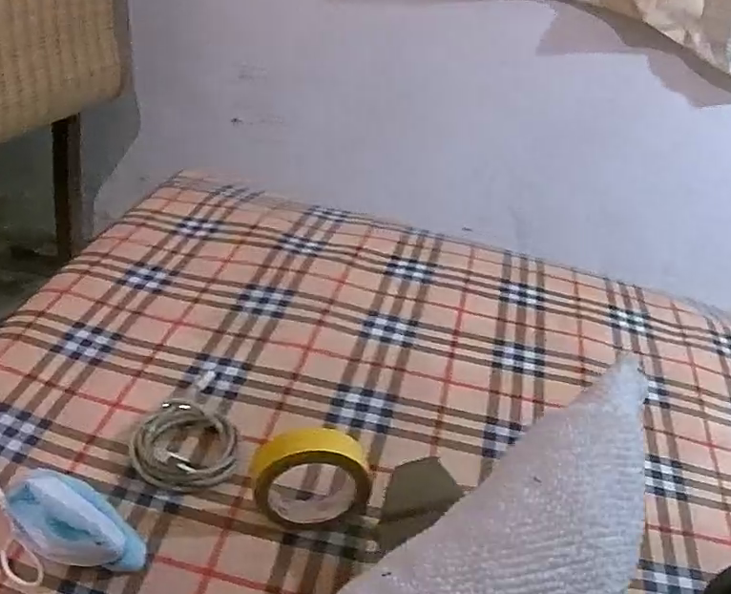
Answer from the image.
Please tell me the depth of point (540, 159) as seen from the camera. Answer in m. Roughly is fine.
I'd say 1.07 m.
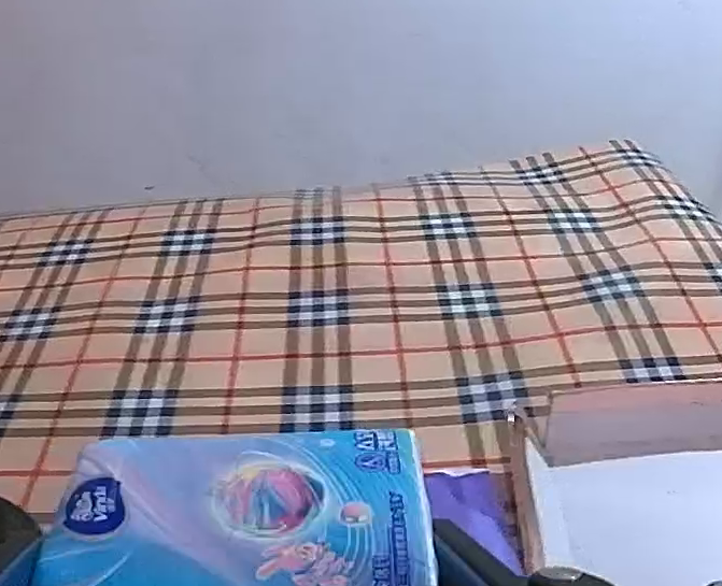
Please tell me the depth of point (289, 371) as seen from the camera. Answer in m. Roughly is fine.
I'd say 0.47 m.
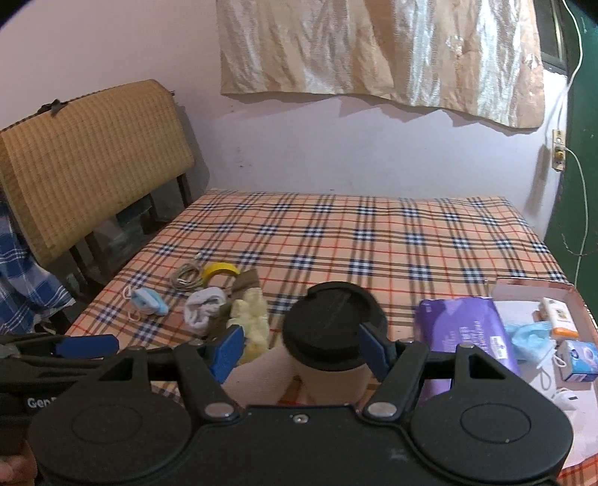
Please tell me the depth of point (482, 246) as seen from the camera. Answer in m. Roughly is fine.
I'd say 0.46 m.
